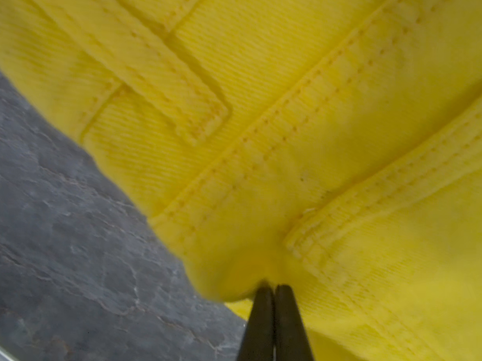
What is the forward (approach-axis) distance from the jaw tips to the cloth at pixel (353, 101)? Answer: approximately 2 centimetres
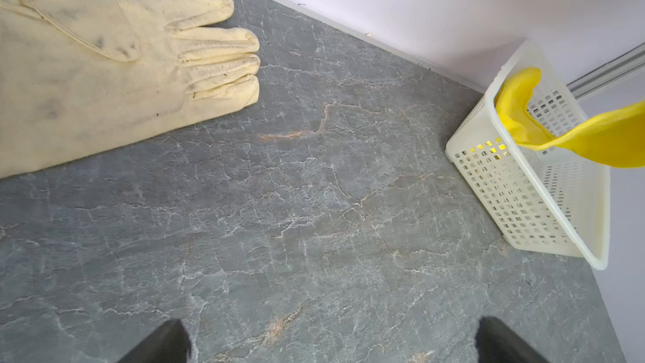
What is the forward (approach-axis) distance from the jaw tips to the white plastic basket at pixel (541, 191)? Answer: approximately 25 centimetres
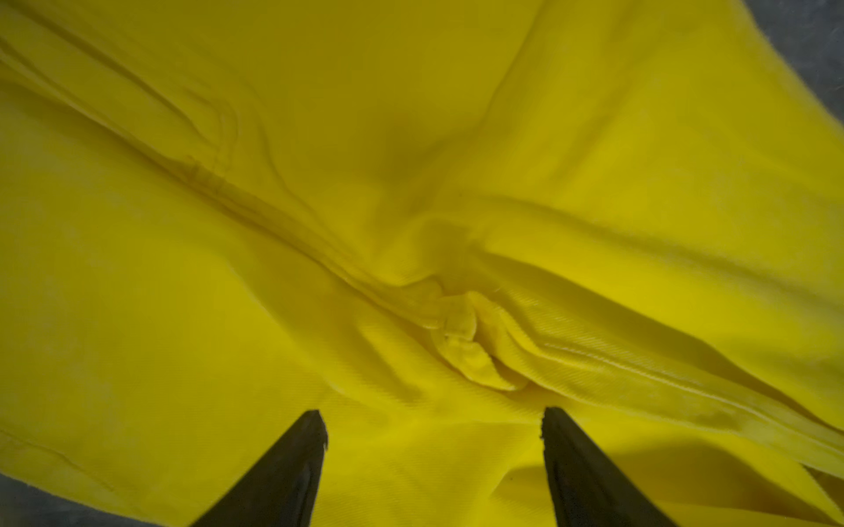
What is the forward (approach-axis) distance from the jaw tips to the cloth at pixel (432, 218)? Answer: approximately 8 centimetres
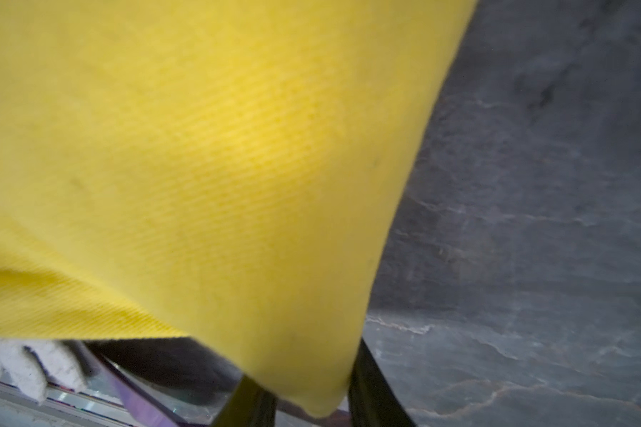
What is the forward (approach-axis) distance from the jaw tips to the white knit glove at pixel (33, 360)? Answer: approximately 4 centimetres
